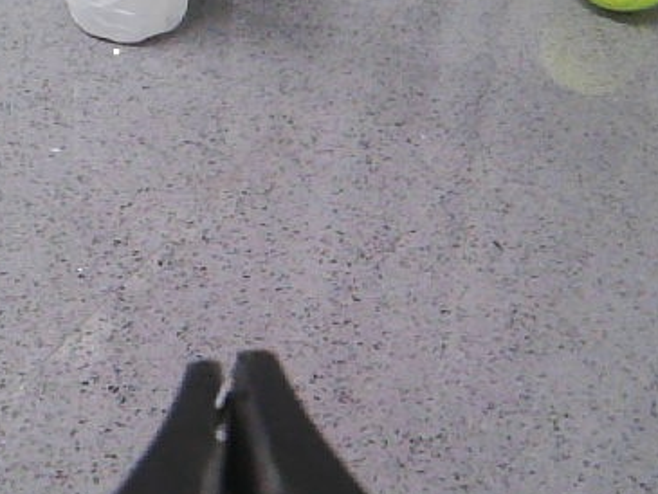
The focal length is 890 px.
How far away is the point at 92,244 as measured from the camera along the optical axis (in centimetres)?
37.3

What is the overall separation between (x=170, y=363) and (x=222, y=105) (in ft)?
0.552

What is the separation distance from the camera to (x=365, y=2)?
0.557 m

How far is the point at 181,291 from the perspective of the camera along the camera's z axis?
362 millimetres

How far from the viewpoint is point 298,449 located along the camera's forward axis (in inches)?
3.52

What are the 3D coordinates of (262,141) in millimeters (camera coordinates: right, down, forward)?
(-33, -53, 441)

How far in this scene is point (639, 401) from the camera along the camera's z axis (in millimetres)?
363

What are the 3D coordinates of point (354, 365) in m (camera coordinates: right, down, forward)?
(0.009, 0.045, 0.351)

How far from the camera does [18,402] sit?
0.313 metres

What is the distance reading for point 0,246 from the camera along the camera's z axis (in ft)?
1.192

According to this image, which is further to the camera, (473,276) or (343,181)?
(343,181)

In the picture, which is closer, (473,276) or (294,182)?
(473,276)

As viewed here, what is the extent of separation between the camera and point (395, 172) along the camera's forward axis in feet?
1.444

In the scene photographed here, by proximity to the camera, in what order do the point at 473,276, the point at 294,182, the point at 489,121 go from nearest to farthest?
the point at 473,276 → the point at 294,182 → the point at 489,121

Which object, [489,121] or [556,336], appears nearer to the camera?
[556,336]

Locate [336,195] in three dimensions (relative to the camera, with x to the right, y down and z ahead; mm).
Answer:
(3, -24, 420)

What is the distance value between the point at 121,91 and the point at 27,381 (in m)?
0.185

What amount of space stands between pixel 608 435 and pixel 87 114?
10.78 inches

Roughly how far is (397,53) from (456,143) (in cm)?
8.5

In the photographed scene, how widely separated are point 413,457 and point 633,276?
0.486ft

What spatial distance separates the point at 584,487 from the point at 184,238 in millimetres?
181

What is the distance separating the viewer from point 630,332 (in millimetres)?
388

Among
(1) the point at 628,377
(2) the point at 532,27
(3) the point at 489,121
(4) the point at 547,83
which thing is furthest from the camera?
(2) the point at 532,27
